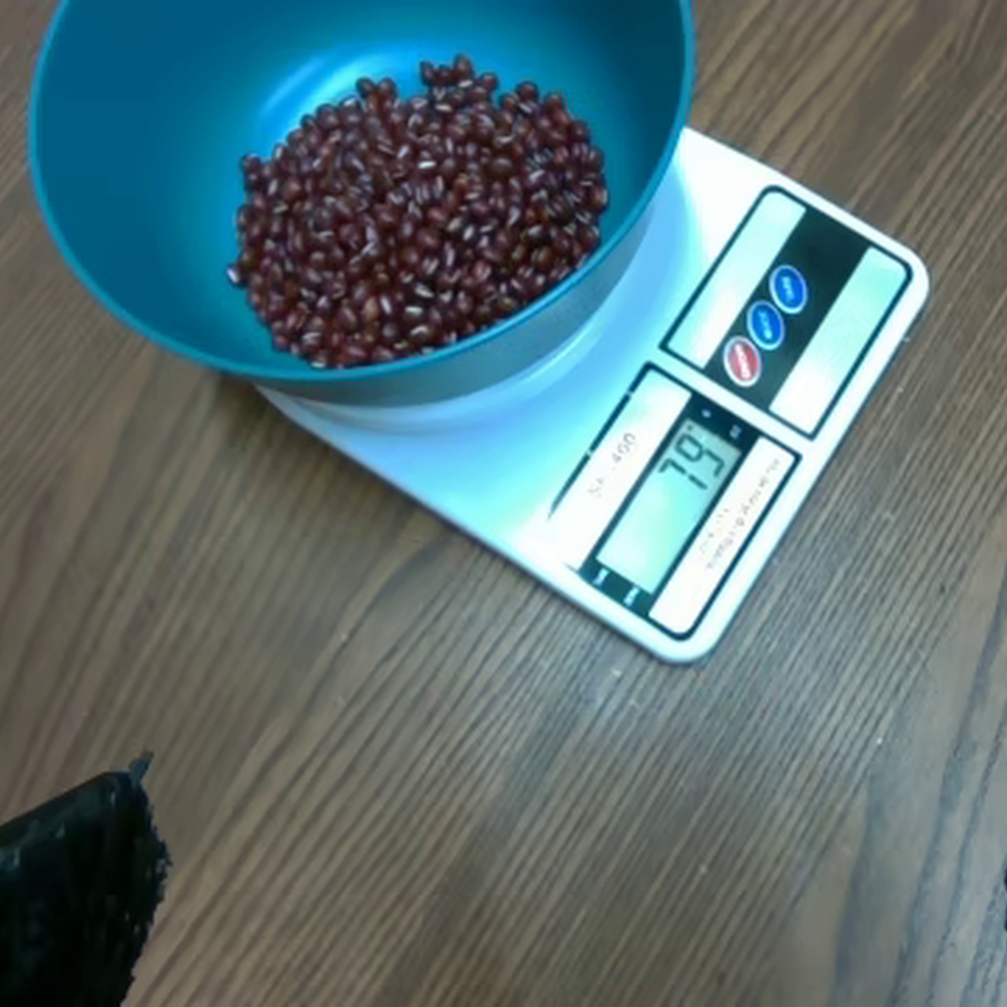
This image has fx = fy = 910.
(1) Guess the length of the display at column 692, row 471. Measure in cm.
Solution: 5.2
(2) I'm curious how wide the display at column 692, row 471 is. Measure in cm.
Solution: 2.0
